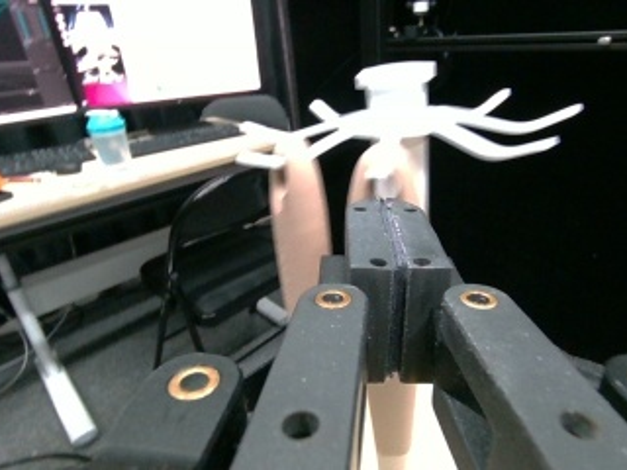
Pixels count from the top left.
Is the point at [357, 63] nearer to the camera than the point at [606, 100], or the other way round?
Answer: The point at [606, 100].
distance from the point at [38, 335] to the point at [177, 181] (centimeters)?
Answer: 80.4 centimeters.
If you measured straight from the point at [357, 63] to the point at [606, 100] with a ruler, what would you get (centimeters)?
Answer: 75.8 centimeters.
